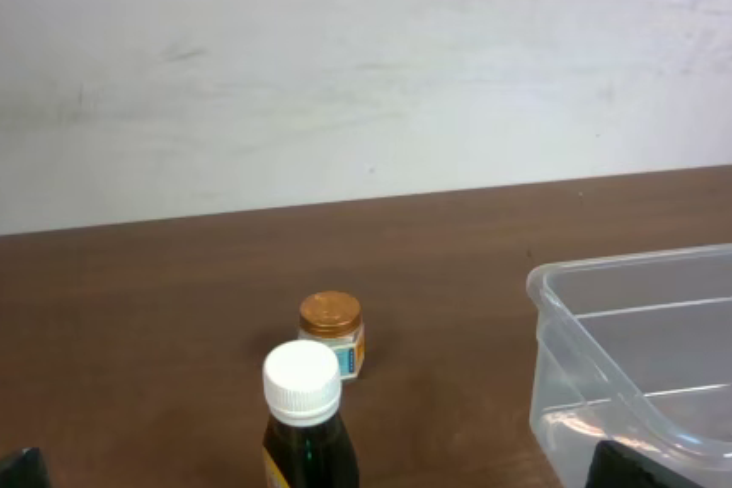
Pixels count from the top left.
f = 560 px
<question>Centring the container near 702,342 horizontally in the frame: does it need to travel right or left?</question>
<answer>left</answer>
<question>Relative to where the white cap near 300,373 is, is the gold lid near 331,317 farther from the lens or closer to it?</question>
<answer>farther</answer>
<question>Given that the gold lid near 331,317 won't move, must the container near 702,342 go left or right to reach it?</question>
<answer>left</answer>
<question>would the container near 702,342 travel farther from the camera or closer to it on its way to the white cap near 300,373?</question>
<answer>closer</answer>
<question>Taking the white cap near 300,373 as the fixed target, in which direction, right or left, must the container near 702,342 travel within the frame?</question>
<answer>left</answer>
